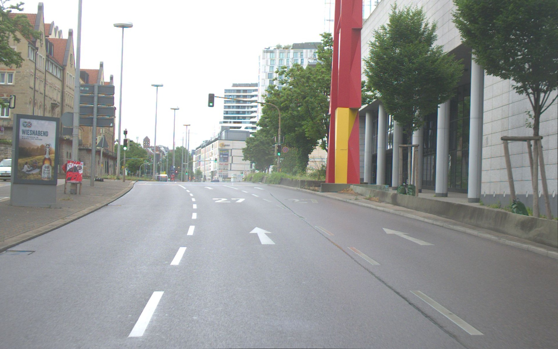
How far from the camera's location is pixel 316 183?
184 ft

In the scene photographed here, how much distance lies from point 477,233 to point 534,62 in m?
3.81

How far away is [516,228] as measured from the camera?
66.9 feet

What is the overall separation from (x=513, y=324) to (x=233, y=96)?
206 ft

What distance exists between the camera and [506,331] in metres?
9.19

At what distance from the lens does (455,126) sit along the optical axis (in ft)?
178

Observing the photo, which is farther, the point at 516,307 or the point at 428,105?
the point at 428,105

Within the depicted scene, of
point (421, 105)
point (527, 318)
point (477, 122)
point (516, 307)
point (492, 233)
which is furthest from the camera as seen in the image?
point (477, 122)

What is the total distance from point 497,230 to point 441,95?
675 inches

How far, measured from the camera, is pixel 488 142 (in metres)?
46.8

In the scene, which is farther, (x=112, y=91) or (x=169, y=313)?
(x=112, y=91)

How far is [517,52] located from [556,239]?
492 centimetres

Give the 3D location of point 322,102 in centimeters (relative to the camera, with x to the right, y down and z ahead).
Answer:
(290, -437, 6383)

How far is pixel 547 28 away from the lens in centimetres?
2068

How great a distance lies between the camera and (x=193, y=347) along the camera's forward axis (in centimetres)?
825

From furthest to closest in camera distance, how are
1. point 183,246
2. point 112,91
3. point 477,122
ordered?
point 112,91
point 477,122
point 183,246

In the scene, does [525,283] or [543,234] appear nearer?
[525,283]

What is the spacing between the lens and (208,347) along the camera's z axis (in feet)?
27.0

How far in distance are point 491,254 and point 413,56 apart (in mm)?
20218

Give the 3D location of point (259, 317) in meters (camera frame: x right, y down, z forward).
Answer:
(-0.17, 1.43, 9.79)

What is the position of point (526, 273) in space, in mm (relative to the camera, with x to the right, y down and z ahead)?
(3494, 1422, 13933)

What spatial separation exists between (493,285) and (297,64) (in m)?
53.7

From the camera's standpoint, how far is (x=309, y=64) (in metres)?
63.7
